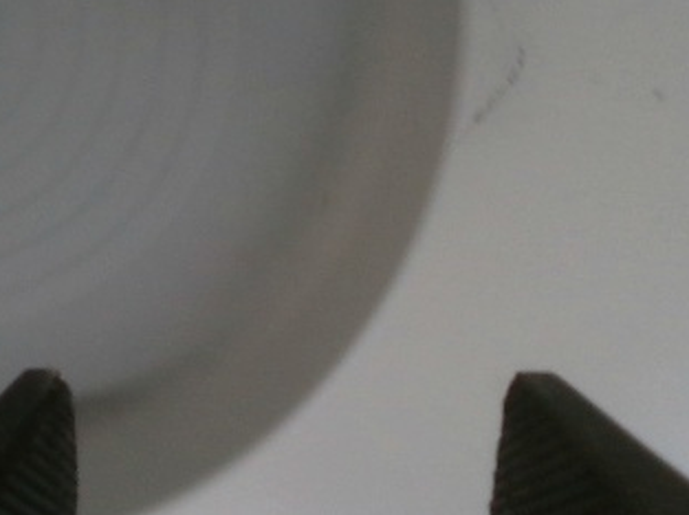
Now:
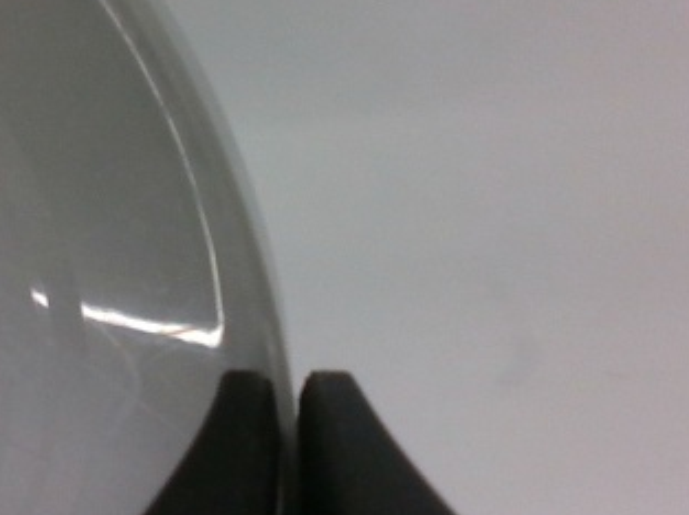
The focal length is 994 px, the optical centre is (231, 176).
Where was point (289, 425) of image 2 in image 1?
on the gripper
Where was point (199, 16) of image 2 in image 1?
out of view
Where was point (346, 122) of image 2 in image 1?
out of view
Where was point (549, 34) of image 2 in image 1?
out of view
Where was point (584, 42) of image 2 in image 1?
out of view
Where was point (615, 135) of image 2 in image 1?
out of view
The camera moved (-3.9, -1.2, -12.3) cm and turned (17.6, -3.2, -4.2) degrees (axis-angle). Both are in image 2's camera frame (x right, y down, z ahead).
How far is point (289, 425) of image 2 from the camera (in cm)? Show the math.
In image 1: it moves with the camera, so can't triangulate
Depth by eye ~ 12.1 cm
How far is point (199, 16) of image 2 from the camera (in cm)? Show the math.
In image 1: out of view, so can't triangulate
Depth by eye ~ 30.5 cm
